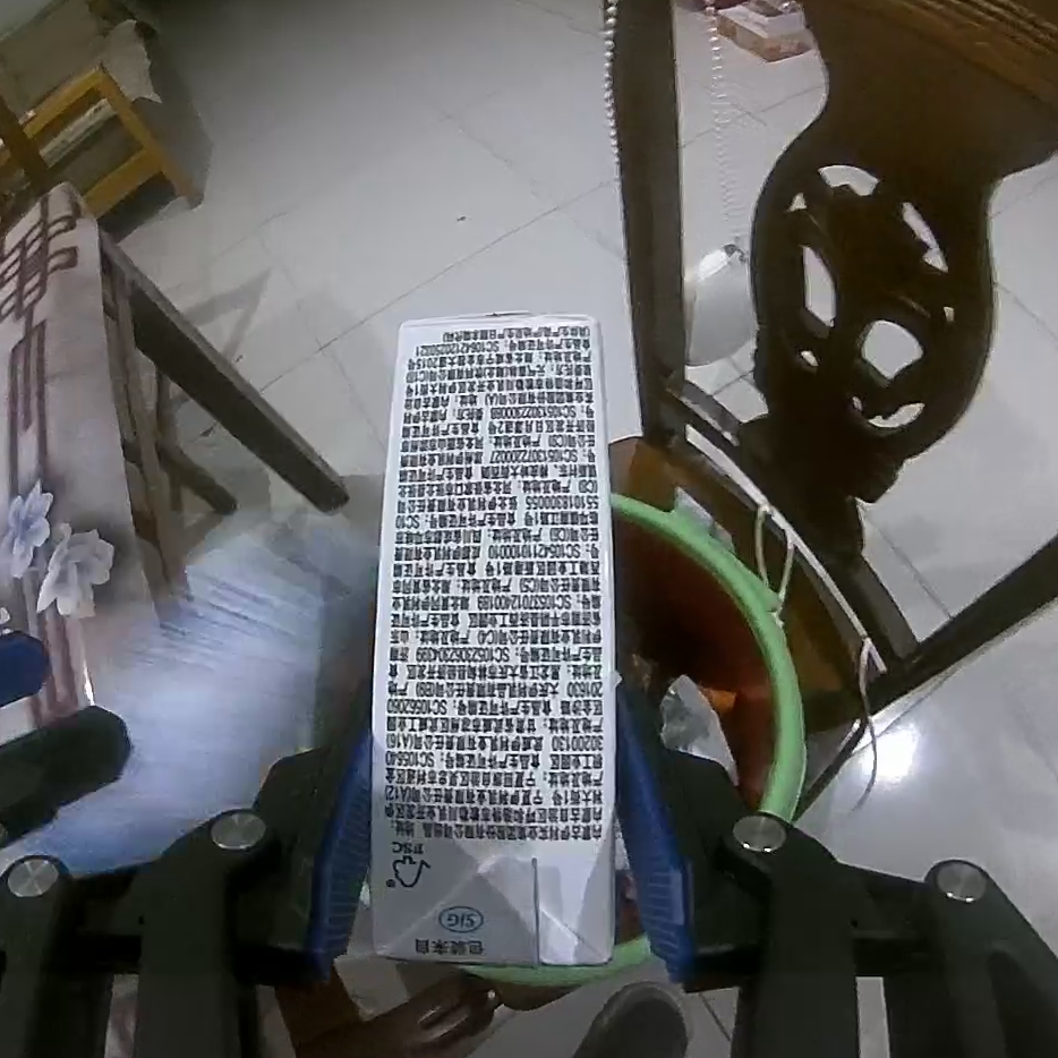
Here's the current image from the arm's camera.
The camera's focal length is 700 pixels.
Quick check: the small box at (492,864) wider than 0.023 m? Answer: Yes
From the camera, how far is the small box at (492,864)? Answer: About 3.7 in
